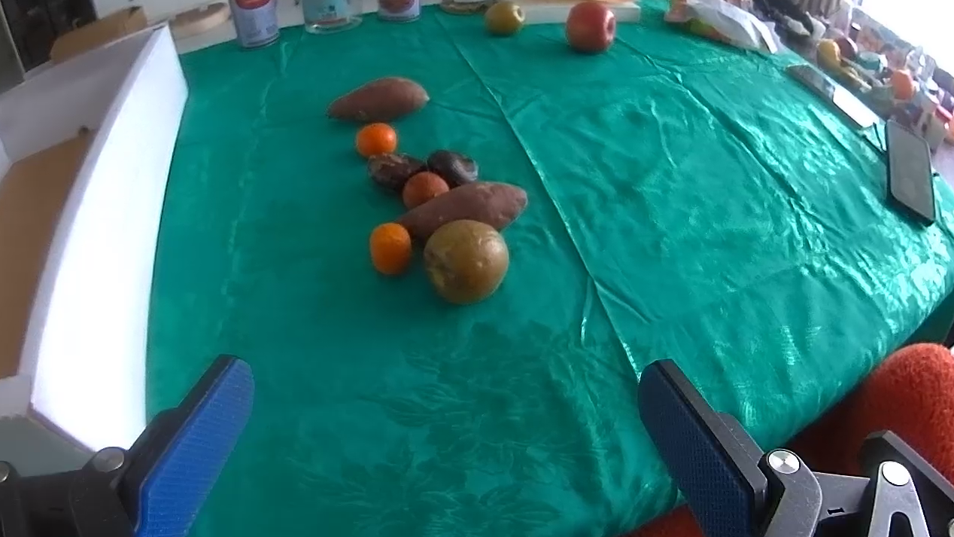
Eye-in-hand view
Camera-wise, the brownish-green pear at (466,260) or the green pear at (504,17), which is closer?
brownish-green pear
I'd like to know which is nearer the camera: the red apple or the sweet potato.
sweet potato
Test: the brownish-green pear at (466,260) width greater than 3 cm?
Yes.
What's the straight distance from the brownish-green pear at (466,260) over to the green pear at (504,17)? Use centimeters. Roughly is fine. Just the number.
43
